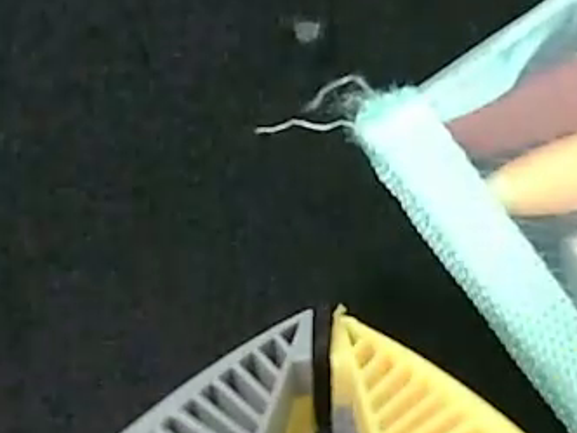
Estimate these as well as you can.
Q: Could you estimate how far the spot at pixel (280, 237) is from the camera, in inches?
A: Somewhere near 5.2 in.
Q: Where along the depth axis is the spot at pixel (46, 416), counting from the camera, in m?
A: That's 0.133 m.
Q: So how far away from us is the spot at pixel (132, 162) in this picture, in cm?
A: Looks like 13.5 cm.
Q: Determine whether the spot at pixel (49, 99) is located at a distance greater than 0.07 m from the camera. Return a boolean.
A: True
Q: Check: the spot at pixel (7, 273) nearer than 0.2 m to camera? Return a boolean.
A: True
